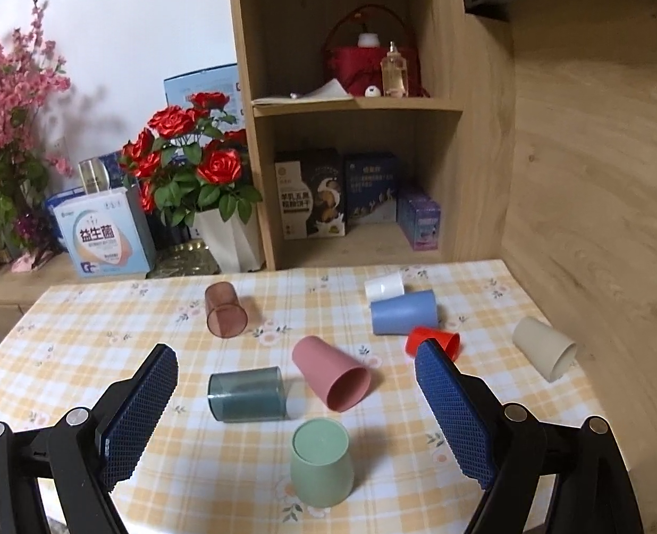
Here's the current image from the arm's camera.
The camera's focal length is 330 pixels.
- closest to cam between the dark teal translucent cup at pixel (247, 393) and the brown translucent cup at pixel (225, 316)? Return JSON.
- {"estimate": "dark teal translucent cup"}
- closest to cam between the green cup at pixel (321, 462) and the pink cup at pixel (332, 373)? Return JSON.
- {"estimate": "green cup"}
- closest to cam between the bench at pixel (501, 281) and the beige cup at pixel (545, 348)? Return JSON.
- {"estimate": "beige cup"}
